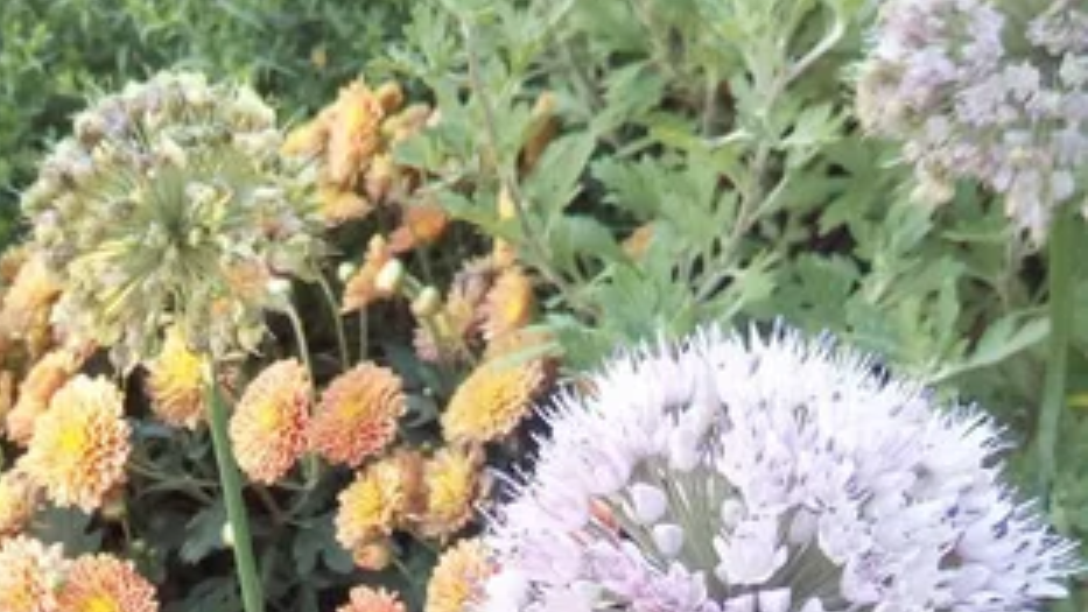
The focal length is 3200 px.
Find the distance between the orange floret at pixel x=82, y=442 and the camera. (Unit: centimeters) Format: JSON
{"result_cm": 56.9}
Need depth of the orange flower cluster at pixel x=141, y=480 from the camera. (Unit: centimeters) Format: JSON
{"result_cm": 60.4}
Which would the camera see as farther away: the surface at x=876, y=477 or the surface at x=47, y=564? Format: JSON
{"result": "surface at x=47, y=564"}
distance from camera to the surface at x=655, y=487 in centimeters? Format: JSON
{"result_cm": 38.6}
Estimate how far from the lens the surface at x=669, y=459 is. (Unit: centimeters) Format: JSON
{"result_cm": 38.7}
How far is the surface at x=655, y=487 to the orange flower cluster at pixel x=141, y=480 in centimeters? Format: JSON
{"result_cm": 23.1}
